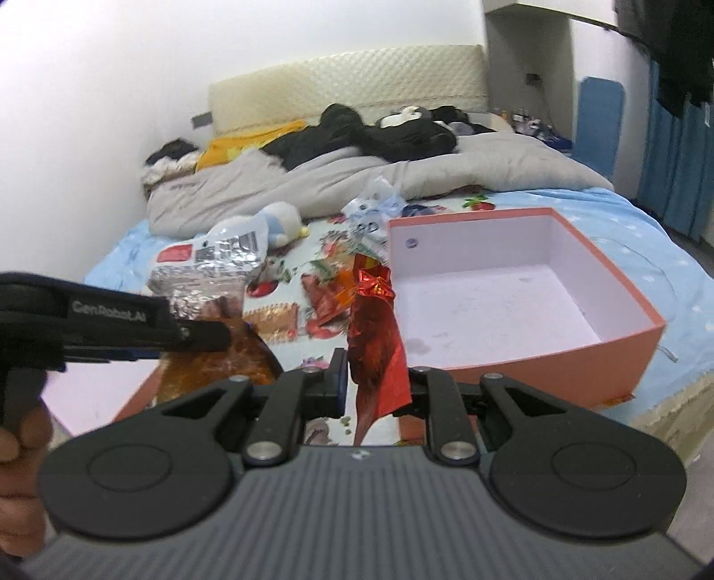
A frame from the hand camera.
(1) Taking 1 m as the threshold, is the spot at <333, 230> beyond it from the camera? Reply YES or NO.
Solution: NO
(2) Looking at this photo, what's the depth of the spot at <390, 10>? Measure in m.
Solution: 1.605
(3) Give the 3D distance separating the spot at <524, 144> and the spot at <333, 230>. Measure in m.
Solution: 0.782
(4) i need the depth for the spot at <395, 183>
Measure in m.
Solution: 0.876
